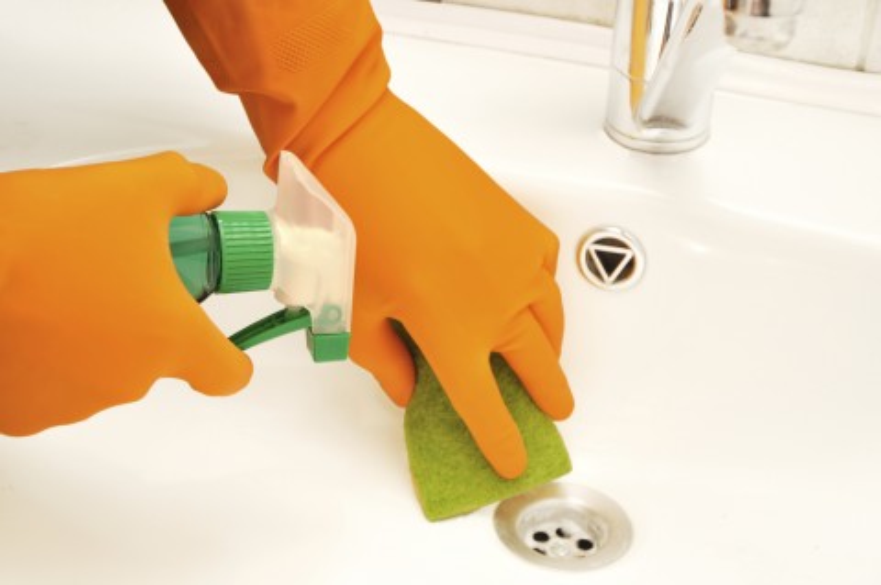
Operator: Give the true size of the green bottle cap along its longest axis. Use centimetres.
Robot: around 3.2cm
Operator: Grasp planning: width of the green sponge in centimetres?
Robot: The green sponge: about 7.2cm.
